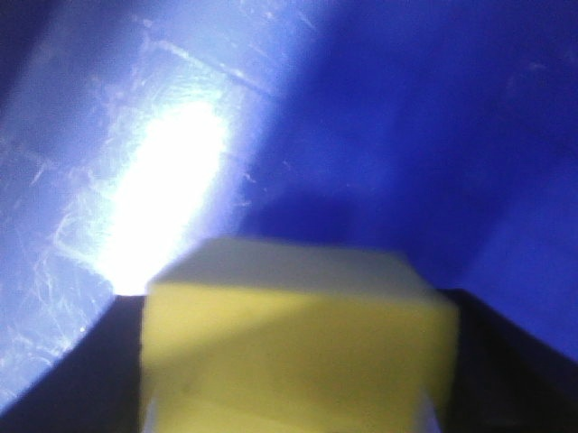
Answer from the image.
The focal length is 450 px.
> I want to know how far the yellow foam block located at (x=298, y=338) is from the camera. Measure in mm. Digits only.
81
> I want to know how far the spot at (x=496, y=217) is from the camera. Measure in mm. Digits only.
183
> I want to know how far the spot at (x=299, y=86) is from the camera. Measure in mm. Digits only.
178
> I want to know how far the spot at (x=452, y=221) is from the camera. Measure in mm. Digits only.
181
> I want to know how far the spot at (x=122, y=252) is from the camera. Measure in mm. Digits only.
177
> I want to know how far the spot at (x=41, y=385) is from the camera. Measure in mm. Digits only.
71
